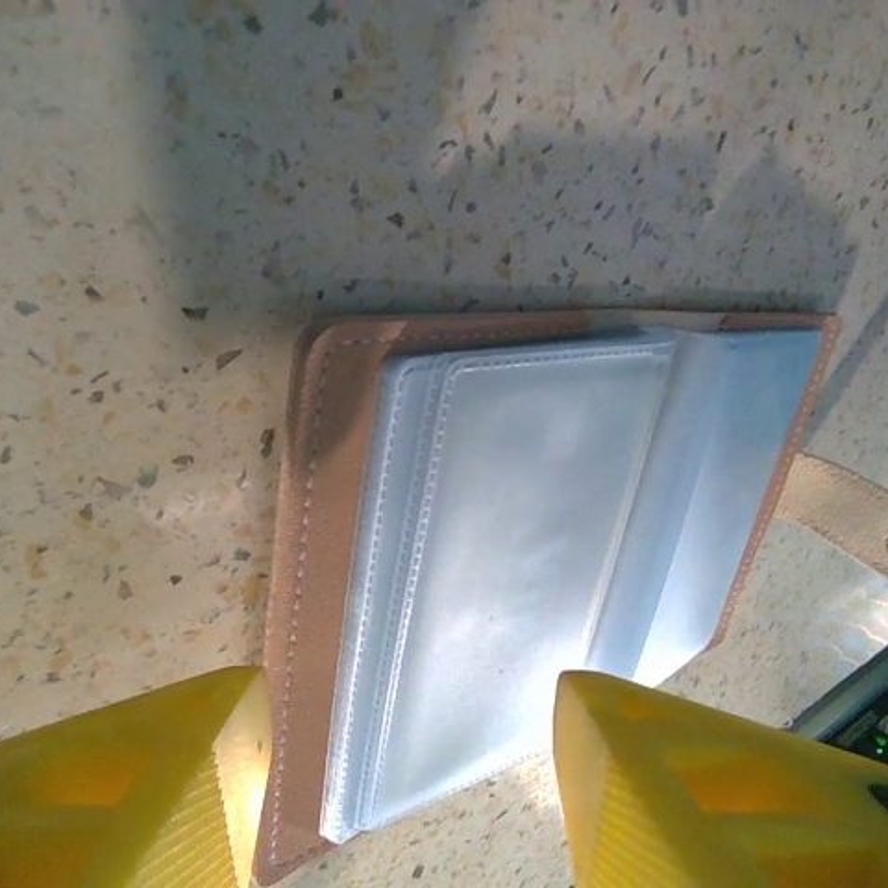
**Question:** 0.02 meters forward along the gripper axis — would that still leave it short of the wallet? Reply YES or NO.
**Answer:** YES.

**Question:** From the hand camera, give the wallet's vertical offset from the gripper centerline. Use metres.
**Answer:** Up: 0.009 meters.

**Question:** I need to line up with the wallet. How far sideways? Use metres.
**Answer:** Right: 0.018 meters.

